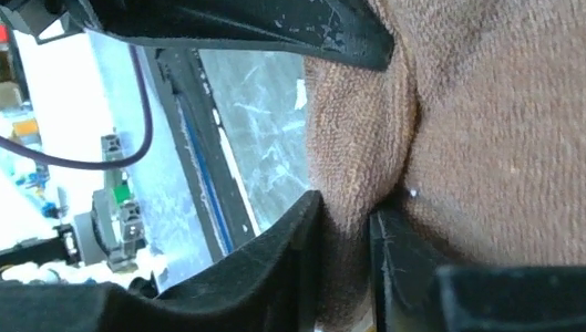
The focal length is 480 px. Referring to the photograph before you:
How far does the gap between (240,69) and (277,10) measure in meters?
0.149

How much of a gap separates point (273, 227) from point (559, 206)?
6.1cm

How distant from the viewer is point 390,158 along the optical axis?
119 millimetres

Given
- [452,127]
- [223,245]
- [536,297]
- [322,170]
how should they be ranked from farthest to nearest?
1. [223,245]
2. [322,170]
3. [452,127]
4. [536,297]

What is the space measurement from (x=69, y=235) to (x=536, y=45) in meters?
1.081

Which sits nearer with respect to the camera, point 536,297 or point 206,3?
point 536,297

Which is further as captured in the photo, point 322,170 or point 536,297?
point 322,170

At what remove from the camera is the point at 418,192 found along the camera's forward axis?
0.117m

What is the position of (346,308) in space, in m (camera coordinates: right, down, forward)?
(0.015, 0.039, 0.131)

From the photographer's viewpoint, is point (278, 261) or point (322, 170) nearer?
point (278, 261)

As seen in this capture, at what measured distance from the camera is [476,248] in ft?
0.339

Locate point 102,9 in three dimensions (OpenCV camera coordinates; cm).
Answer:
(-4.9, -4.1, 13.3)

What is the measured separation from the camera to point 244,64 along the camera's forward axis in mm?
260

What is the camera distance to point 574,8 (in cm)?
7.6

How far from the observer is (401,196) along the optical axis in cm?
12.4

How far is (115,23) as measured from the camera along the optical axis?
0.451ft

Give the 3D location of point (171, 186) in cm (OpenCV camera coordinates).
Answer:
(-11.4, 1.9, 48.6)

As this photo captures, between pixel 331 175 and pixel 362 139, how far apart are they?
0.013 m

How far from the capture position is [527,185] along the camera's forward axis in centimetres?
8.9

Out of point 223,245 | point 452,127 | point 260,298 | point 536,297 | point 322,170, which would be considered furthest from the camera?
point 223,245

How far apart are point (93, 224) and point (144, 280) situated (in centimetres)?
14.9

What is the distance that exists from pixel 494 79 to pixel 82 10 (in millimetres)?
105

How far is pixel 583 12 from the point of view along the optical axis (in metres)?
0.075
